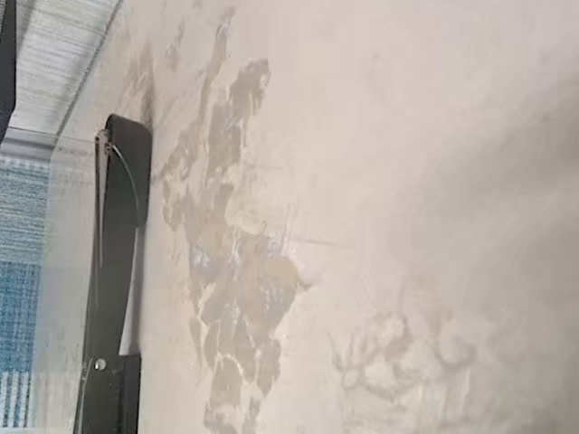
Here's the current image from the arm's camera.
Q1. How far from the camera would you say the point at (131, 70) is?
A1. 44.8 centimetres

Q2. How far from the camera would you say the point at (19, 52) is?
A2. 65.2 centimetres

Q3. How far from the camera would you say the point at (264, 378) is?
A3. 21.8 centimetres

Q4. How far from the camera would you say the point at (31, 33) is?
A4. 61.8 centimetres

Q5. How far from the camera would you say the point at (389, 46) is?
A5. 17.9 centimetres

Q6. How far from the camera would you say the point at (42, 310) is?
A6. 70.9 centimetres

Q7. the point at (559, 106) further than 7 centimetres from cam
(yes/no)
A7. yes

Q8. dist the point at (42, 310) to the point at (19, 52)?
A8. 28.2 centimetres

